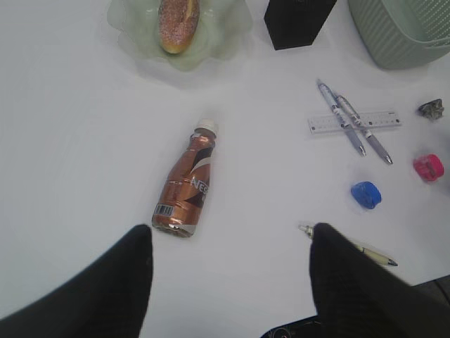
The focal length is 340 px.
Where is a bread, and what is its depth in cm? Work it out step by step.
Pixel: (177, 21)
Endpoints: (158, 27), (196, 27)
Apparent span = 196 − 158 = 38 px
True span ≈ 5.9 cm
Depth = focal length × true span / apparent span = 340 × 5.9 / 38 = 52.8 cm
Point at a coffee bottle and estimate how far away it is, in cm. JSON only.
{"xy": [188, 188], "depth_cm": 43.9}
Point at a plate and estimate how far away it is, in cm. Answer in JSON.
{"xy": [137, 39], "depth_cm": 55.5}
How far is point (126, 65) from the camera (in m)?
0.554
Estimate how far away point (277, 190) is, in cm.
51.5
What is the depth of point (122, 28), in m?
0.535
